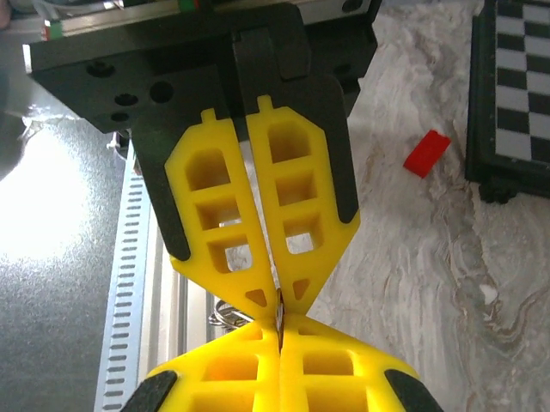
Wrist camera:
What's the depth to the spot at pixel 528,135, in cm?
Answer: 41.8 cm
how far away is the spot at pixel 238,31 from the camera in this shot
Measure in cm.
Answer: 8.5 cm
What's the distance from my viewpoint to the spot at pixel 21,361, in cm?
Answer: 34.4 cm
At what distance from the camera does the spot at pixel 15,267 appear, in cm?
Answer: 39.2 cm
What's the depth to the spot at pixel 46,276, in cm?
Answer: 38.6 cm
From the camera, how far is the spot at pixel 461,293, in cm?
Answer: 36.9 cm
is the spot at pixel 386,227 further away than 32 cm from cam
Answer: yep
